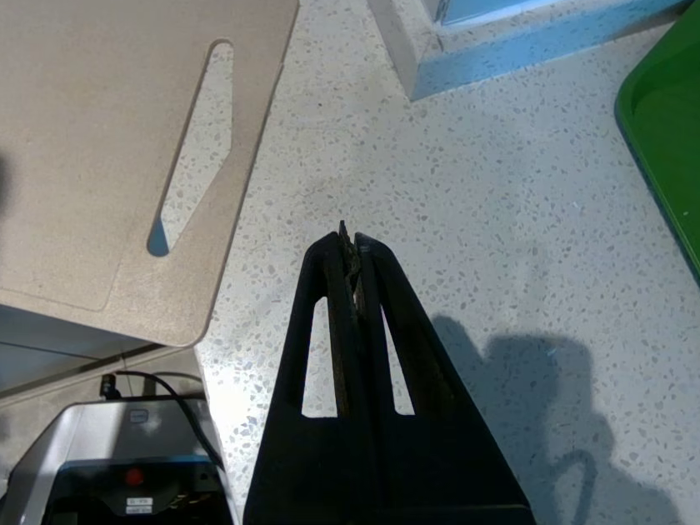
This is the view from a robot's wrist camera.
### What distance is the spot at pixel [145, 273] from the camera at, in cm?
The spot at pixel [145, 273] sits about 28.4 cm away.

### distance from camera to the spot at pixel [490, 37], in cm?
Looks like 29.5 cm.

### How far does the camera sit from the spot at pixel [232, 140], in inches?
Roughly 12.4 in.

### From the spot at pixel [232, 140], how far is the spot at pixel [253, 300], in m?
approx 0.097 m

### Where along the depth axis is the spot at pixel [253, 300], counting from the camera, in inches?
I'd estimate 11.7 in.

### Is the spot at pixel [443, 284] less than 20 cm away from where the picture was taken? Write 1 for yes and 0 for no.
0

